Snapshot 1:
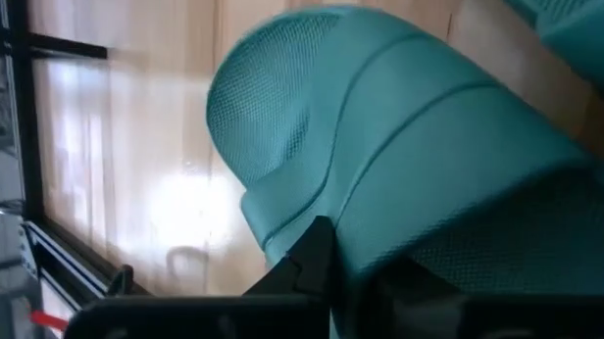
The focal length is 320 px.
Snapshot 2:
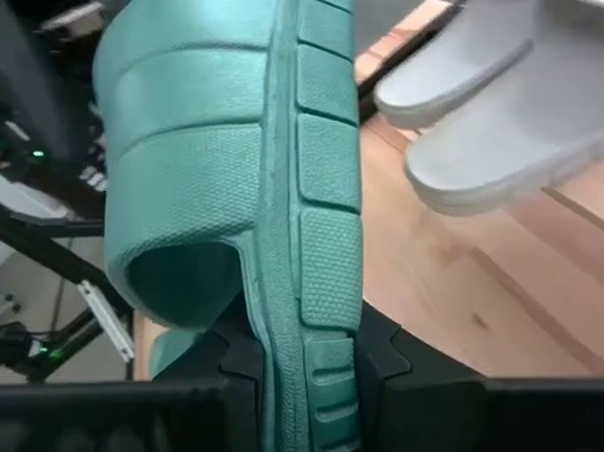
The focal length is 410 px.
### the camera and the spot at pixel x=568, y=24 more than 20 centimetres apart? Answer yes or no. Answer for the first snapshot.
no

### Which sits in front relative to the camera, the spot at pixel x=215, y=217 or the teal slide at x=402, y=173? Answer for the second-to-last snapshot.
the teal slide at x=402, y=173

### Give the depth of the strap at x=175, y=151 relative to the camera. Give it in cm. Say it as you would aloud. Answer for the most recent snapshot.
nine centimetres

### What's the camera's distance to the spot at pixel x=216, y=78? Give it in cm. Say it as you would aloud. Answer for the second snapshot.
nine centimetres

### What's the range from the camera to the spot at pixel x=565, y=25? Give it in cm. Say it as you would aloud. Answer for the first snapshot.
eight centimetres

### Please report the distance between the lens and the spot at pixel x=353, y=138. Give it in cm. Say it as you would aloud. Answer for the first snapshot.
nine centimetres

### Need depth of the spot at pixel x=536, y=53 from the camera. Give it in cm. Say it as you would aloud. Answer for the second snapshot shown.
thirty centimetres

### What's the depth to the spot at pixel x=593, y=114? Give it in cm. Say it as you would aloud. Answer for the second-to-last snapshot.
ten centimetres

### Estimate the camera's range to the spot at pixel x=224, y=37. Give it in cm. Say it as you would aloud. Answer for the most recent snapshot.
nine centimetres

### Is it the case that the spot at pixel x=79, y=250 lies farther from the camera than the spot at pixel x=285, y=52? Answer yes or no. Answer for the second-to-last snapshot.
yes

